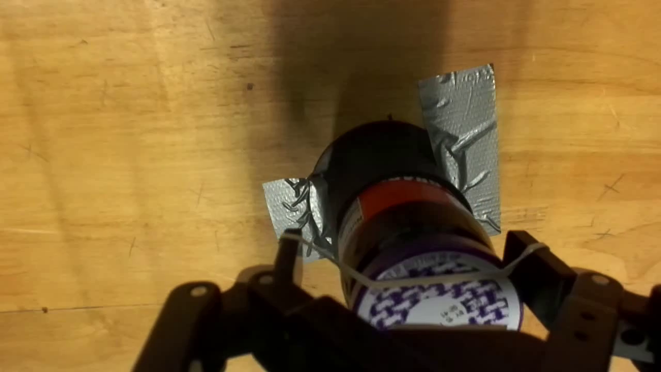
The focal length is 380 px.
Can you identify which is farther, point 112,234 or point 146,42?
point 112,234

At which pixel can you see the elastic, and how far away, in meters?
(439,279), 0.147 meters

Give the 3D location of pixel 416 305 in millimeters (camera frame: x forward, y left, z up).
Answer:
(150, -33, -47)

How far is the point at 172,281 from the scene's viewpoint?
0.296 m

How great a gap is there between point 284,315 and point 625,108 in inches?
10.98

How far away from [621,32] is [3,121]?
1.303ft

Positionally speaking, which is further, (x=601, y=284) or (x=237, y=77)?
(x=237, y=77)

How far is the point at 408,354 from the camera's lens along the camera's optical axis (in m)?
0.076

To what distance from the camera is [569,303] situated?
9.7 centimetres

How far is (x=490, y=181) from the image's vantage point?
273 mm

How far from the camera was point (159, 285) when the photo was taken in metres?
0.297

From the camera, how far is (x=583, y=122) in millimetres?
260

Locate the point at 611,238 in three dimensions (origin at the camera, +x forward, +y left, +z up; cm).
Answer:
(29.7, -21.8, -4.0)

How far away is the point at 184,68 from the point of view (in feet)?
0.776

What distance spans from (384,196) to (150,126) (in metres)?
0.166

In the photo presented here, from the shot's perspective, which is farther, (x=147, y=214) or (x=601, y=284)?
(x=147, y=214)

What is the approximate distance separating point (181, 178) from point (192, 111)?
4.9cm

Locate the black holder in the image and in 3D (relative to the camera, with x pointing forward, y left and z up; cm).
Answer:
(377, 150), at (22.9, -2.7, 2.2)

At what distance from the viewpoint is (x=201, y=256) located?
0.289 metres
